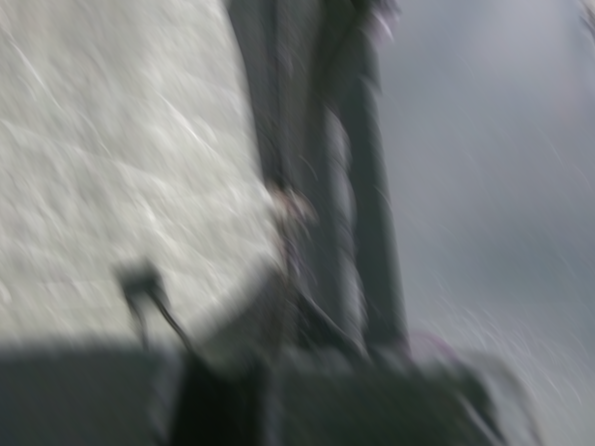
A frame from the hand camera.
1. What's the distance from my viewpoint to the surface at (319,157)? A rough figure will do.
48 cm
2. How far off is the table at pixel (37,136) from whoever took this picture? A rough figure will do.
41 cm
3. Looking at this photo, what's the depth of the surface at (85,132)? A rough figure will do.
43 cm
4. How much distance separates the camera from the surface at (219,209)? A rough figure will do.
44 cm
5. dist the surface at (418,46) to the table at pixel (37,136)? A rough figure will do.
47 cm
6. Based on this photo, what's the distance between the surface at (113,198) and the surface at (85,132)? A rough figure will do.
8 cm
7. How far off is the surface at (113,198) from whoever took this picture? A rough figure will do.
41 cm
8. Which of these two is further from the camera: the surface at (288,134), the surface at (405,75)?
The surface at (405,75)
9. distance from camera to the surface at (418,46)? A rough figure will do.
56 cm
